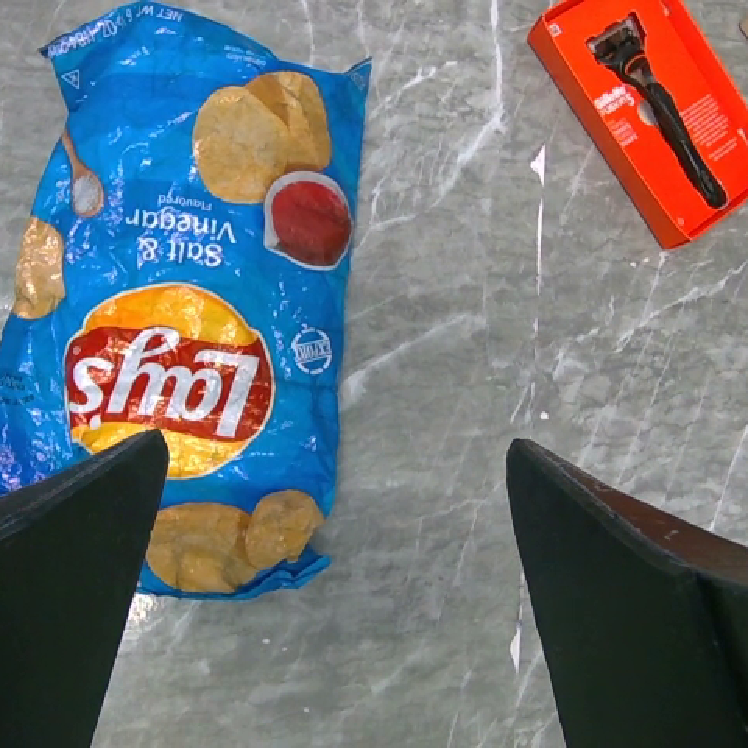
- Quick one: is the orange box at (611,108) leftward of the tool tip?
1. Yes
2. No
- 2
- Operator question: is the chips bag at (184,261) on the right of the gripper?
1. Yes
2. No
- 2
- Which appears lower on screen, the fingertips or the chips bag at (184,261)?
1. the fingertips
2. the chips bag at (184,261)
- 1
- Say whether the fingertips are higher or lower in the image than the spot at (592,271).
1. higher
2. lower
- 2
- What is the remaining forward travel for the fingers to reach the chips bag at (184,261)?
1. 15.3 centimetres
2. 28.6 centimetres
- 1
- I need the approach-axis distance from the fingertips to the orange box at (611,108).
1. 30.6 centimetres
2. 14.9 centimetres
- 1
